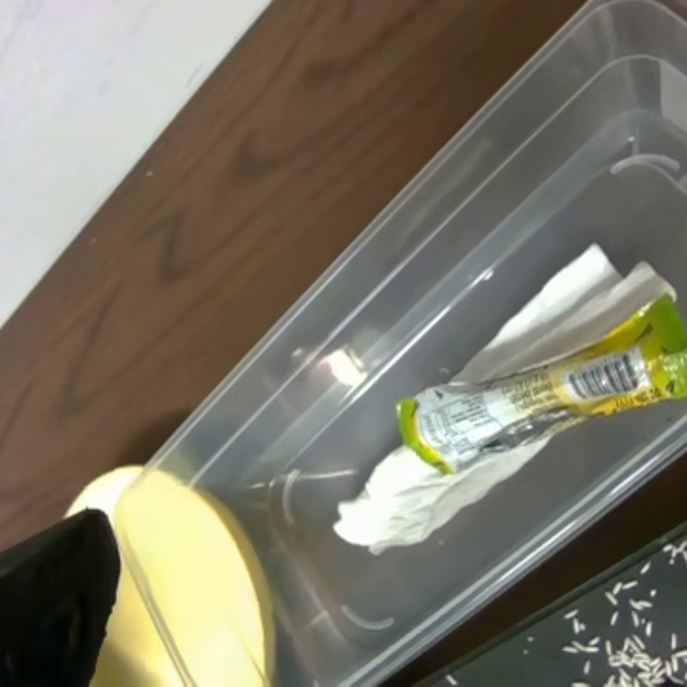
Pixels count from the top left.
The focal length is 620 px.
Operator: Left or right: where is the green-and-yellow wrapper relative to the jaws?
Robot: right
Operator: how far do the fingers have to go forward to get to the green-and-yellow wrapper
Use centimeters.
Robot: 14.7 centimeters
